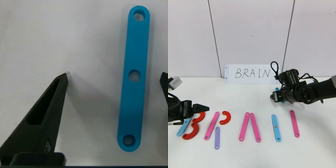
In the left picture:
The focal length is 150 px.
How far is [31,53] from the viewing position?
0.138 meters

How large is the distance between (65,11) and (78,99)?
0.259ft

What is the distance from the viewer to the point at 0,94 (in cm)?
13.8

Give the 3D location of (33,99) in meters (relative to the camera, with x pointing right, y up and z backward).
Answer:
(-0.041, -0.013, -0.133)

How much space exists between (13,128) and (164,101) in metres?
0.127

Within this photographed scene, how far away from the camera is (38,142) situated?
72 mm

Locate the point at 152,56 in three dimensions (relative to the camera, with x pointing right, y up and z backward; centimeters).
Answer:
(5.8, 2.4, -12.3)

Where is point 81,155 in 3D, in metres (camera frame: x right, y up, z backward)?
(-0.002, -0.058, -0.123)

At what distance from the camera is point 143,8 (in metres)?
0.120

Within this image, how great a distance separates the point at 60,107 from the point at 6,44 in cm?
8.0

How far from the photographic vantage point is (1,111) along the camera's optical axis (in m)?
0.136

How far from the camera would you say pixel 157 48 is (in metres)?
0.123

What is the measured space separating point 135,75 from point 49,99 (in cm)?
6.9

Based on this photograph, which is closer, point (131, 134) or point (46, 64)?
point (131, 134)

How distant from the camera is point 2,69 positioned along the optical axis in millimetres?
140

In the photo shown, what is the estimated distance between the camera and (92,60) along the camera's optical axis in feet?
0.427

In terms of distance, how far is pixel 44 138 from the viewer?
79 millimetres

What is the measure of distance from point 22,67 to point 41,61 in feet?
0.057

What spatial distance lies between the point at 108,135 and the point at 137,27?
0.091 m
